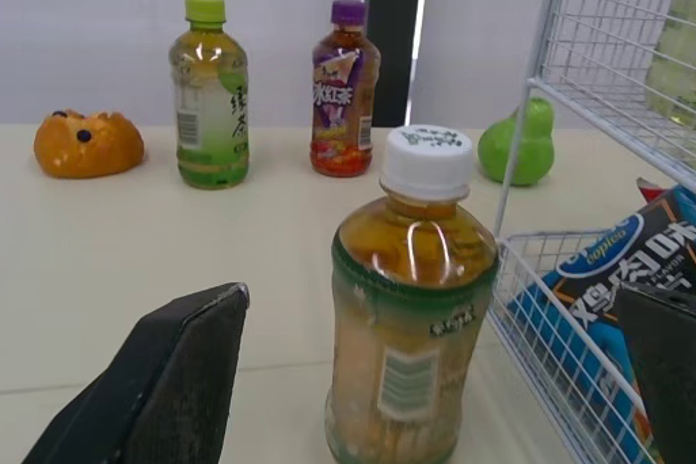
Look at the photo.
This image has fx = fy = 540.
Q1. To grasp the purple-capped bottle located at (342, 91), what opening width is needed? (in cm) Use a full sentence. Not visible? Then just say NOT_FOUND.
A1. The real-world width of the purple-capped bottle located at (342, 91) is close to 6 cm.

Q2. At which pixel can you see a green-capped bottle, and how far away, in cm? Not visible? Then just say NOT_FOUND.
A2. (210, 91), 43 cm

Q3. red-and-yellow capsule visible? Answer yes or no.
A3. No.

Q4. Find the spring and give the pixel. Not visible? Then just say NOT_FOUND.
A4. NOT_FOUND

